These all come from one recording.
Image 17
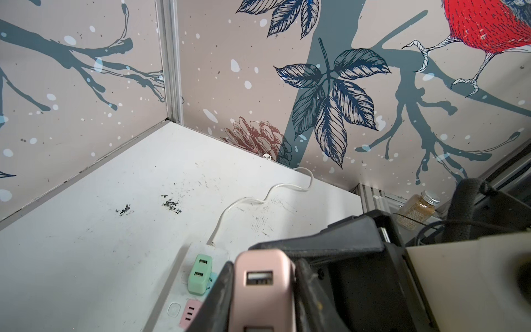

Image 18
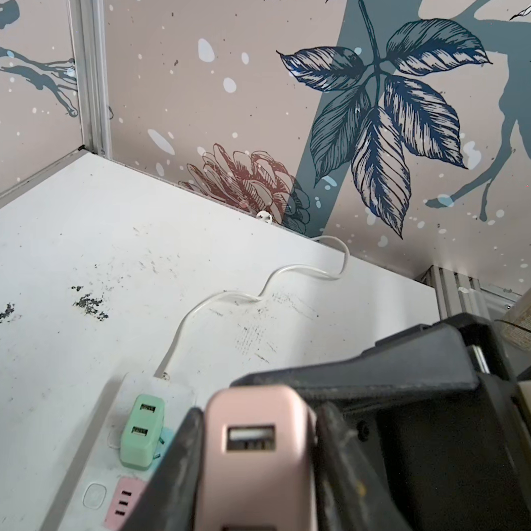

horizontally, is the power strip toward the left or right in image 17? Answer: left
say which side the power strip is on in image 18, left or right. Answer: left
